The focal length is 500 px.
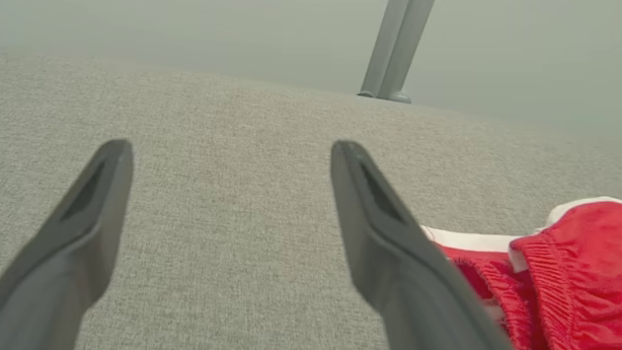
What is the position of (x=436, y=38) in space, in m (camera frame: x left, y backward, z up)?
(-0.180, -0.745, 0.199)

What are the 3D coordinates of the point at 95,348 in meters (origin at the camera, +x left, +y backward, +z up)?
(0.089, -0.199, -0.073)

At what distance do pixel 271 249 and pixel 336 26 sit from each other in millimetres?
510

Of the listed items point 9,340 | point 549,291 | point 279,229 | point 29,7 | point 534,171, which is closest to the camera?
point 9,340

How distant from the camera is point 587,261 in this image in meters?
0.26

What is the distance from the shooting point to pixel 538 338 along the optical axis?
9.07 inches

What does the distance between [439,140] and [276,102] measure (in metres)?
0.13

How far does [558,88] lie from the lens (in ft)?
2.68

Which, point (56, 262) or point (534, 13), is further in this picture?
point (534, 13)

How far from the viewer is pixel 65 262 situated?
0.07 meters

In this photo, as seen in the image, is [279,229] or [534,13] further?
[534,13]

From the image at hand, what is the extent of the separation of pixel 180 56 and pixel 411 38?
335 millimetres

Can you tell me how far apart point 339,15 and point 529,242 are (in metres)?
0.51

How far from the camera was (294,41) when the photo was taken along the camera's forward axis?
0.71 metres

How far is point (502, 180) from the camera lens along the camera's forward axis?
390 millimetres

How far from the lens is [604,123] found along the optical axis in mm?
860

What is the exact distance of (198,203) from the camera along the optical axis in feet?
0.92

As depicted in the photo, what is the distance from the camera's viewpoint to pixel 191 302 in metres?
0.23

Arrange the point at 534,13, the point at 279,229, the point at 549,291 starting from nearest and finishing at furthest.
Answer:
the point at 549,291
the point at 279,229
the point at 534,13

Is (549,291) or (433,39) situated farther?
(433,39)

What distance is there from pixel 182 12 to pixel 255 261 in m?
0.50

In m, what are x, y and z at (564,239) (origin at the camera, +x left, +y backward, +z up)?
(-0.121, -0.267, -0.031)

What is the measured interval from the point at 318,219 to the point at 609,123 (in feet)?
2.42
